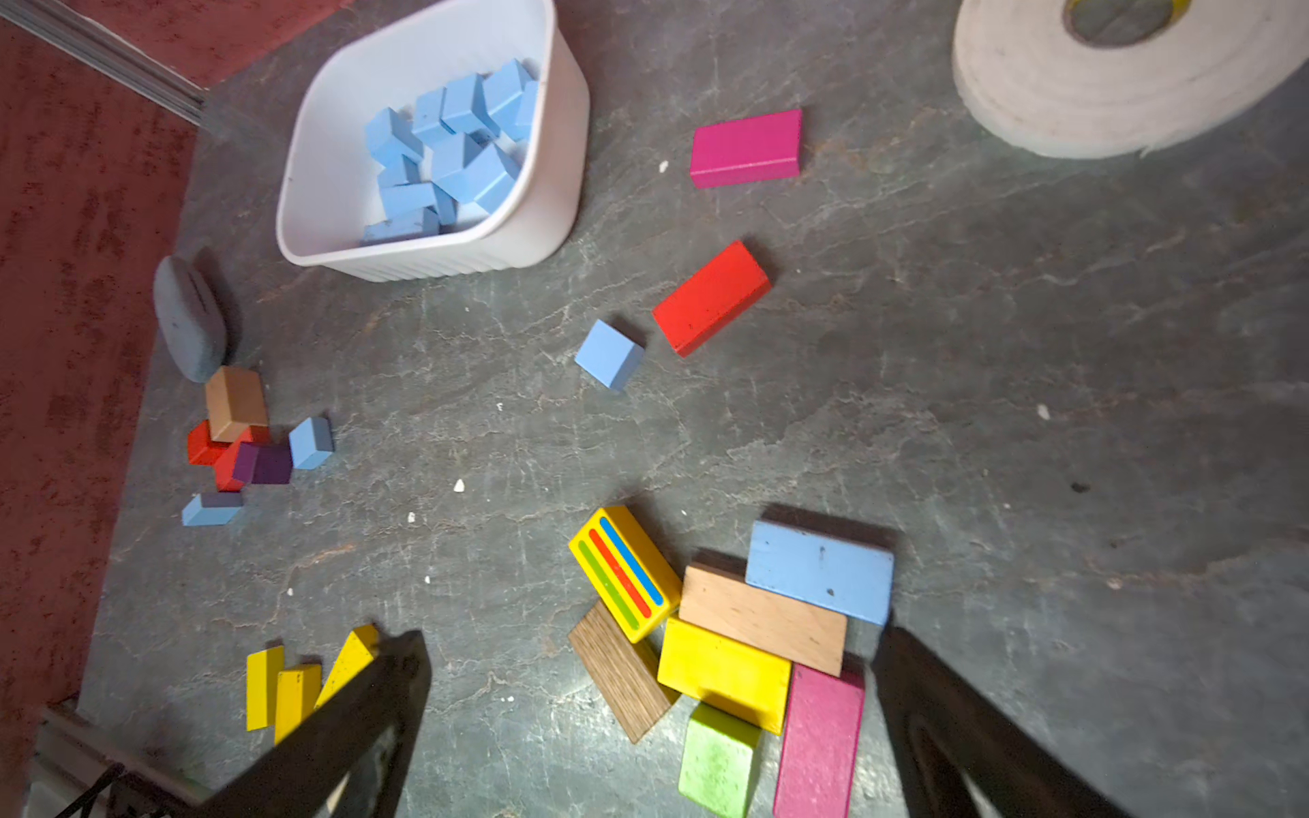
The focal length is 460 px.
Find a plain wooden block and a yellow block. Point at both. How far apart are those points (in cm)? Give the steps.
Plain wooden block: pixel (620, 662), depth ≈ 23.5 cm
Yellow block: pixel (716, 669), depth ≈ 21.6 cm
Difference across the image ≈ 4.6 cm
Depth difference = 23.5 - 21.6 = 1.9 cm
Distance = √(difference across the image² + depth difference²) = √(4.6² + 1.9²) = 5.0 cm
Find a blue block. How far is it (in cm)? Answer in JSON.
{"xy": [829, 572], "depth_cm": 20.3}
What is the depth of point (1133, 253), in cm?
18.9
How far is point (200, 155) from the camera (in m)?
0.582
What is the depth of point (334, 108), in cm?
37.2
